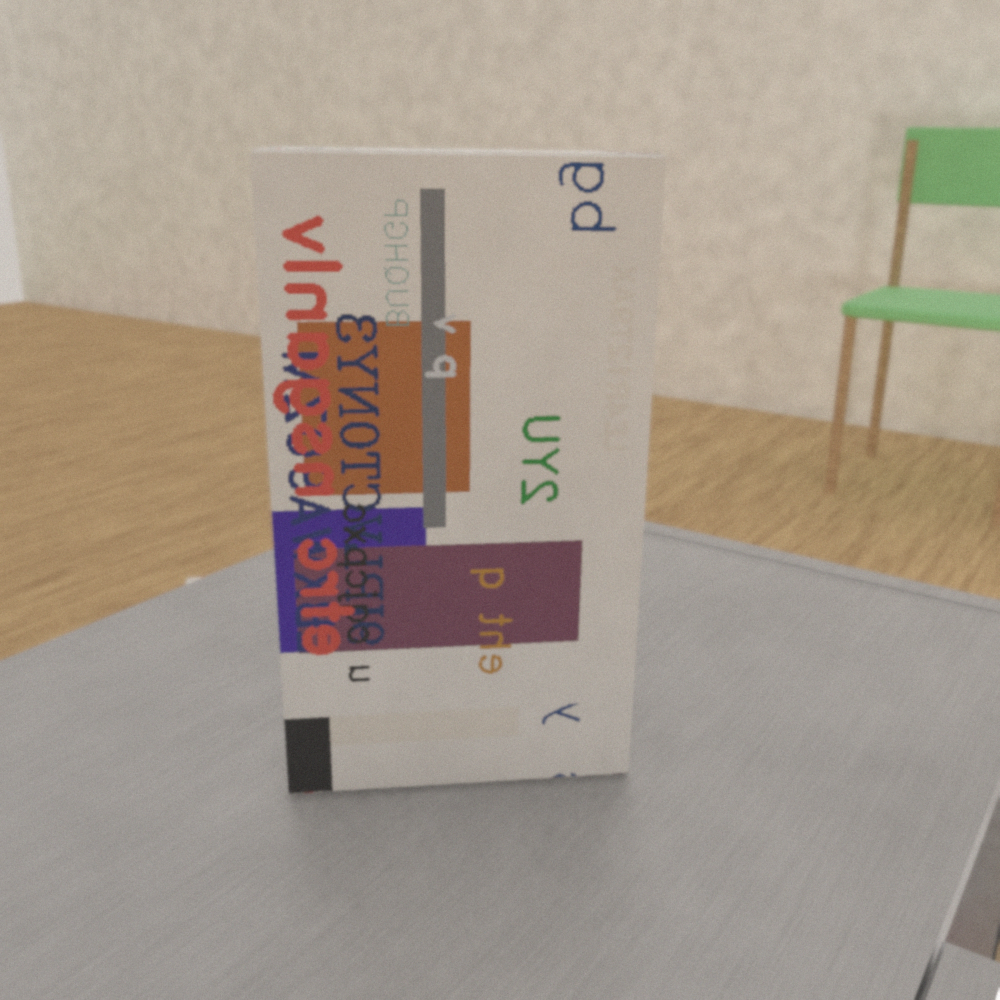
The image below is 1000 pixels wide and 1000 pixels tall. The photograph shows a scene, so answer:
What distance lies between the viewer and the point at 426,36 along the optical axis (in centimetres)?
365.5

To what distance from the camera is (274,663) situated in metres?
0.348

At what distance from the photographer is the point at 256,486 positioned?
255.4 centimetres

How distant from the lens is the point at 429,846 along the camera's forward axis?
0.851ft

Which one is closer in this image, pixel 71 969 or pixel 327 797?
pixel 71 969

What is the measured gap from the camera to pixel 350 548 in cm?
25.8

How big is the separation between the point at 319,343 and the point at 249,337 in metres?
4.380

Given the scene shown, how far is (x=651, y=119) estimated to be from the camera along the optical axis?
3.294 metres

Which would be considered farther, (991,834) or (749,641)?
(991,834)

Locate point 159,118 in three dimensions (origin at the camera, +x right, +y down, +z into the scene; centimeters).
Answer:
(-144.9, -162.4, 446.9)

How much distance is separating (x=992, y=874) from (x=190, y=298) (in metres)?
4.639

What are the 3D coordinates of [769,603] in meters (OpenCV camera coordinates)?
(0.103, 0.039, 0.399)

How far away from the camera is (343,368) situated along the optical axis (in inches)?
9.58

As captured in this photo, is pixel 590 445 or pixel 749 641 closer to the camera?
pixel 590 445

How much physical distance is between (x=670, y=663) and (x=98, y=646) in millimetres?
194

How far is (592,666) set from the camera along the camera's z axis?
27.7 centimetres

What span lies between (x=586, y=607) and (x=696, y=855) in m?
0.066
